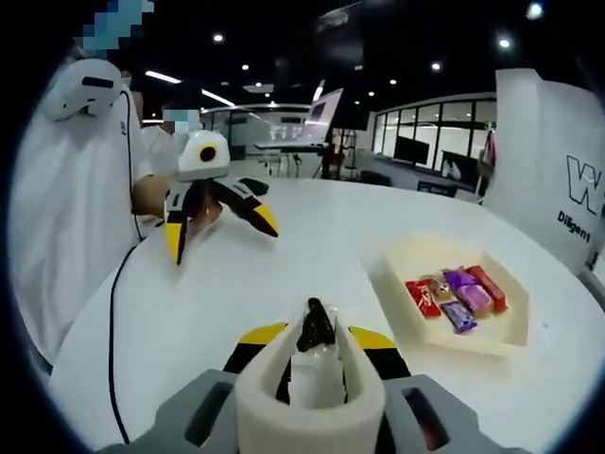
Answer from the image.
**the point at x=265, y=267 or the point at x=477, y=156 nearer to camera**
the point at x=265, y=267

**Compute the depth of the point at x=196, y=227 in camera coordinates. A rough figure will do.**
roughly 0.30 m

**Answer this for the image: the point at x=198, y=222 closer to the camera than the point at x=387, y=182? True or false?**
true

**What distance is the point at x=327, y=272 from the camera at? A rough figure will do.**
roughly 0.23 m

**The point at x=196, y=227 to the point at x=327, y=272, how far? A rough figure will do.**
roughly 0.24 m

